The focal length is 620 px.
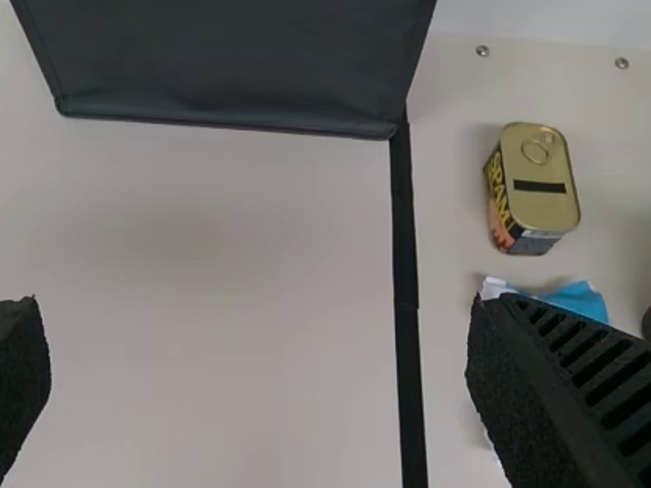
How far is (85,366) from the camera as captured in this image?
0.427 metres

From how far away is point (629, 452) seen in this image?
7.6 centimetres

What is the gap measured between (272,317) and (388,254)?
0.350 feet

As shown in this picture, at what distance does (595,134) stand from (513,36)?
129 mm

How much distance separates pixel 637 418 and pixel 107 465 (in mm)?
390

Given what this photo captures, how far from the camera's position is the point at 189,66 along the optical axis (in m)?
0.478

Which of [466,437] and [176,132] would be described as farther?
[176,132]

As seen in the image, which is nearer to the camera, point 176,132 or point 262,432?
point 262,432

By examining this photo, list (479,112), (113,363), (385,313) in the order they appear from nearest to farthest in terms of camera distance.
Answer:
(113,363) < (385,313) < (479,112)

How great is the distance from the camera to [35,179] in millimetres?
493

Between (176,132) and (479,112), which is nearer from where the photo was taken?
(176,132)

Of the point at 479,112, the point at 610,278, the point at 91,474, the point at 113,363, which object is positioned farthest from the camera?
the point at 479,112

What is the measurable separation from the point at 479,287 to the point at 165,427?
26.0 centimetres

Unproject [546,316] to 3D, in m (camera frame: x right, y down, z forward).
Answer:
(0.037, 0.012, 0.104)

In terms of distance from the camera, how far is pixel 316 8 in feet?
1.419

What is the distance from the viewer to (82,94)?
0.508m

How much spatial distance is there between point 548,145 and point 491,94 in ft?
0.324

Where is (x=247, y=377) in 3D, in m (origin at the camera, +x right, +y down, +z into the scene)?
(-0.056, 0.096, 0.436)

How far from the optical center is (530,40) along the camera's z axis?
623mm

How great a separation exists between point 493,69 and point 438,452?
36.4 centimetres

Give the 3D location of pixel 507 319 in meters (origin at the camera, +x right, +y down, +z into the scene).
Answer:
(0.030, 0.013, 0.104)

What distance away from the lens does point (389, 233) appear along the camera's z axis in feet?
1.651

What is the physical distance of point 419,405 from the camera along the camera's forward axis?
0.440 metres
